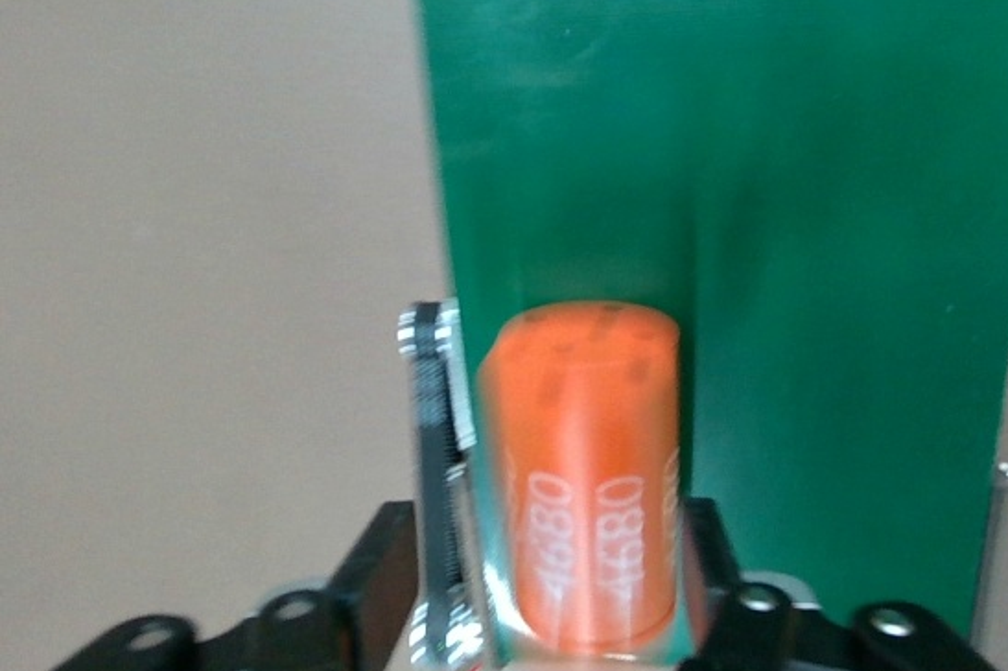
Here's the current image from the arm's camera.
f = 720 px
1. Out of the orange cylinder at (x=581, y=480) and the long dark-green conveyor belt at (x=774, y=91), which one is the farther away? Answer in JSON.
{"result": "long dark-green conveyor belt"}
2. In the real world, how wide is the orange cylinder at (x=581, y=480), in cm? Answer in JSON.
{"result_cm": 3.7}
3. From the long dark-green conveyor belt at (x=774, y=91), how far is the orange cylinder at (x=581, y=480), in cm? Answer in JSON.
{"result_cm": 9.9}
